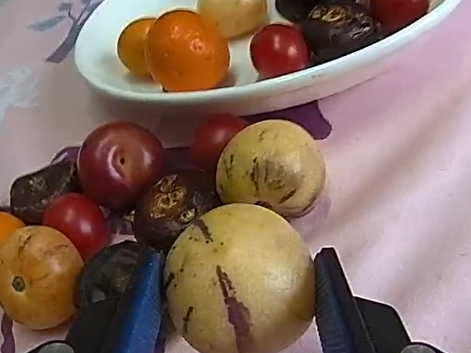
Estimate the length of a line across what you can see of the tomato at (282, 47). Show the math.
Physical size: about 2.7 cm
Edge pixels: (251, 58), (304, 40)
Apparent size = sqrt((304 - 251)^2 + (58 - 40)^2) = 56 px
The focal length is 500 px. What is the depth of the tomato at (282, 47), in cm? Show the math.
Depth = focal length * physical size / apparent size = 500 * 2.7 / 56 = 24.1 cm
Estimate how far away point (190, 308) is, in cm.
11.2
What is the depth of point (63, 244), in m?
0.187
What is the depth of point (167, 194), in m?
0.201
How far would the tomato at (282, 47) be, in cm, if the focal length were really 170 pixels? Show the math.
Depth = focal length * physical size / apparent size = 170 * 2.7 / 56 = 8.2 cm
